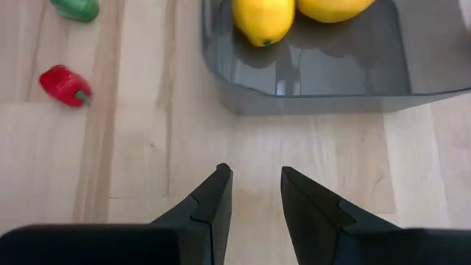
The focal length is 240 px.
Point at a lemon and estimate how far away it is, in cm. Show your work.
Location: (263, 17)
Edges: (235, 23), (291, 23)
Apparent size = 291 - 235 = 56 px
Physical size ≈ 4.5 cm
Distance from the camera = focal length * physical size / apparent size = 240 * 4.5 / 56 = 19.3 cm
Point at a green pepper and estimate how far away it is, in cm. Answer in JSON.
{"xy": [81, 10], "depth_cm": 20.3}
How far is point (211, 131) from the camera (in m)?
0.20
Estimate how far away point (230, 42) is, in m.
0.22
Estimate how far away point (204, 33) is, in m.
0.22
